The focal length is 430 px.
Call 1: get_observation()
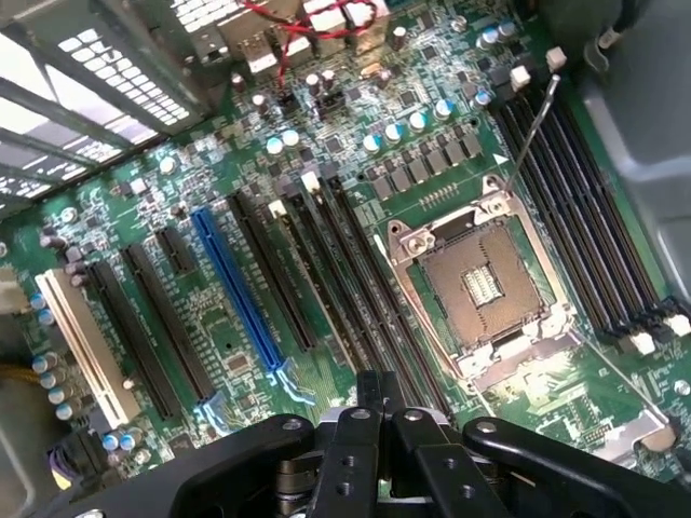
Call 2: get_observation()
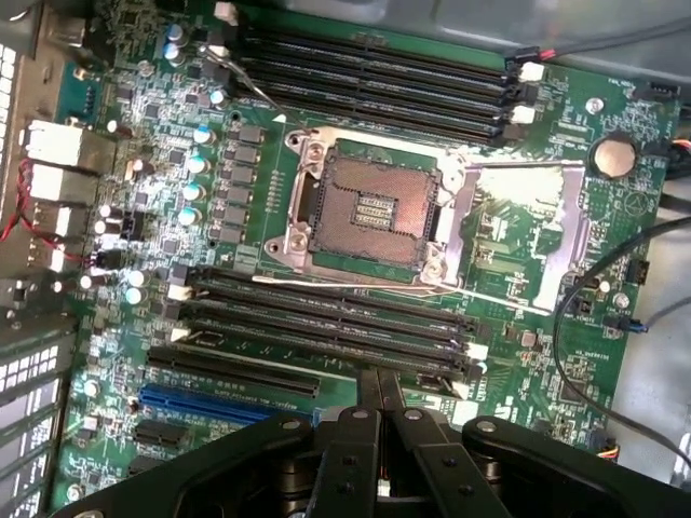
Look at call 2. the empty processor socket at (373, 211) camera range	21.7cm
